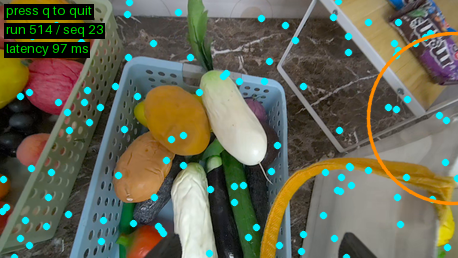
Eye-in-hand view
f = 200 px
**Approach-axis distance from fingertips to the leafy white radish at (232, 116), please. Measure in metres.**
0.139 m ahead.

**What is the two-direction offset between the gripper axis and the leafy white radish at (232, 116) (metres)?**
Shift it 0.026 m left and 0.004 m up.

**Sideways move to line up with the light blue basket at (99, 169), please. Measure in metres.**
0.161 m left, roughly.

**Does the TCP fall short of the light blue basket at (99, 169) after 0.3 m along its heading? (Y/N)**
N.

